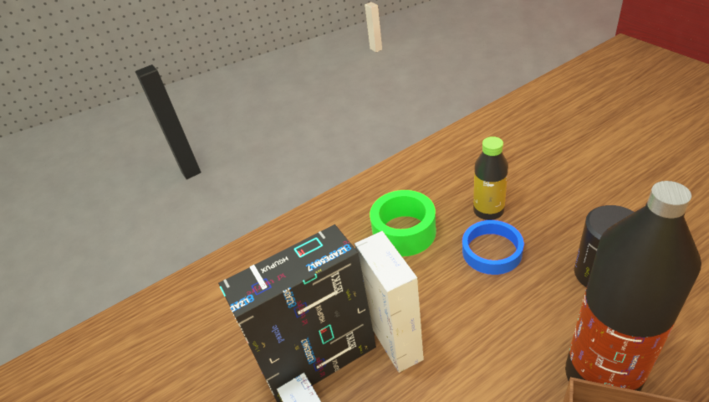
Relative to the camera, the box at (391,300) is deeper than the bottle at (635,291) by 10.7 cm.
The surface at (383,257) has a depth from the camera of 61.6 cm.
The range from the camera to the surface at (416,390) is 68.0 cm.
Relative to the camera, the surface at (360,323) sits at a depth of 67.9 cm.
